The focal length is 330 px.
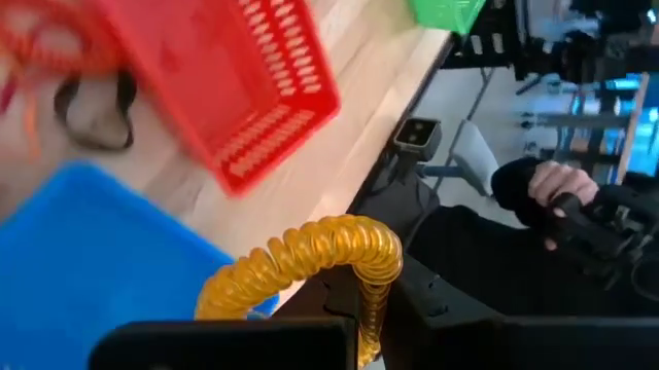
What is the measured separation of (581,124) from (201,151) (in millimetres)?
4362

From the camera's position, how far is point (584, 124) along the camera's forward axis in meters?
3.478

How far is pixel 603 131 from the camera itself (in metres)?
3.294

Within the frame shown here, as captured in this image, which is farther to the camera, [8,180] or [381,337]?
[8,180]

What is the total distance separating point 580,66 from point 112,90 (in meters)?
0.776

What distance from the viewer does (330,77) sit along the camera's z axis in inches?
9.26

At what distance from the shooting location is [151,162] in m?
0.212

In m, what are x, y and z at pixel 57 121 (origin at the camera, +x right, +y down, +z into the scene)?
(-0.144, -0.035, 0.173)

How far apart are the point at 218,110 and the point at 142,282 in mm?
127

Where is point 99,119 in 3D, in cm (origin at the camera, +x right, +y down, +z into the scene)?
(-13.2, -3.9, 18.7)

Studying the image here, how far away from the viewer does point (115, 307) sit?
0.210 m

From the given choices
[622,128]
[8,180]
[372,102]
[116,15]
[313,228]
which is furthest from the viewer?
[622,128]

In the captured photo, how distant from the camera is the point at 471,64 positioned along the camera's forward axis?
29.76 inches

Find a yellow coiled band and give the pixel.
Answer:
(308,260)

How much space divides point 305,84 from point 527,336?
0.774ft

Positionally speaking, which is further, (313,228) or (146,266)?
(146,266)

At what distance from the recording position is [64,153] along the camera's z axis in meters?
0.178

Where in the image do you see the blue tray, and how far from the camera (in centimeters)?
(93, 236), 19.3 centimeters

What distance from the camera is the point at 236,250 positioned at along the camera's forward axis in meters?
0.271
